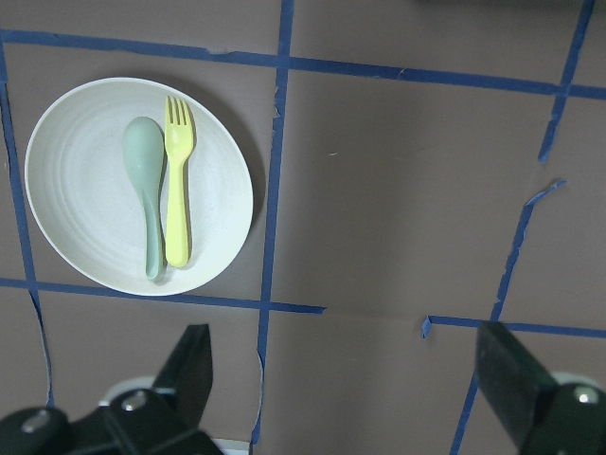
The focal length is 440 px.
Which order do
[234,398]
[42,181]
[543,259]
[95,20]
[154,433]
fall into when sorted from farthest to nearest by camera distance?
[234,398] → [543,259] → [42,181] → [95,20] → [154,433]

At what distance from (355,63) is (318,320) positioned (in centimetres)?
25.1

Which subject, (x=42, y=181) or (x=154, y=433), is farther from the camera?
(x=42, y=181)

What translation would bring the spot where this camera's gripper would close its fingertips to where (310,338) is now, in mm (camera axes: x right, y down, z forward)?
(-12, 80, 308)

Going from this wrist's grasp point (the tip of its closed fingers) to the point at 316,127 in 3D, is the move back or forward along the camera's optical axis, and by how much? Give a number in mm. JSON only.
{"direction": "forward", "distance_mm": 228}

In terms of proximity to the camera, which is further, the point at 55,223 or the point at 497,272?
the point at 497,272

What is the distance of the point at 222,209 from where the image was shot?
1.351 feet

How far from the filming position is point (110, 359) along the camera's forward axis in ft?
1.573

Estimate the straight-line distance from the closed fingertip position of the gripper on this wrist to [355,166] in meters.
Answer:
0.259

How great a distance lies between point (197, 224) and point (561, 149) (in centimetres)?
33.7

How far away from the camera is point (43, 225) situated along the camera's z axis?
397 millimetres

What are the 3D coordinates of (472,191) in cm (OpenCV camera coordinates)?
(14.9, -3.2, 40.7)

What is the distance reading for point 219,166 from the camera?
398mm

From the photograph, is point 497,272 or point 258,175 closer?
point 258,175

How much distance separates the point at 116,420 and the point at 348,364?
0.409m

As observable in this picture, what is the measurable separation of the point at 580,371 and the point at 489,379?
1.430 feet

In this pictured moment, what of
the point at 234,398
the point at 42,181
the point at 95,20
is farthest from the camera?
the point at 234,398

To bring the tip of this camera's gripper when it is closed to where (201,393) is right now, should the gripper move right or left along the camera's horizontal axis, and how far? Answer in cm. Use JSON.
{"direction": "left", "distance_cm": 4.4}

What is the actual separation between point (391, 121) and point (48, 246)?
1.147 feet

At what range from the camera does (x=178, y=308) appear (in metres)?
0.457

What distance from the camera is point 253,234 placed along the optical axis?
42.7cm

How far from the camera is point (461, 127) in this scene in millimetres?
386

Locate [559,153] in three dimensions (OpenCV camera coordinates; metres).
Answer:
(0.222, -0.065, 0.394)

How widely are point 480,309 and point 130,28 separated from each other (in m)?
0.414

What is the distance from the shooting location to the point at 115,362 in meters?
0.480

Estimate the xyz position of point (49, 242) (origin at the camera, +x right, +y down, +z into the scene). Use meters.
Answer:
(-0.237, 0.014, 0.401)

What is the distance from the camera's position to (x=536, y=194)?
0.407m
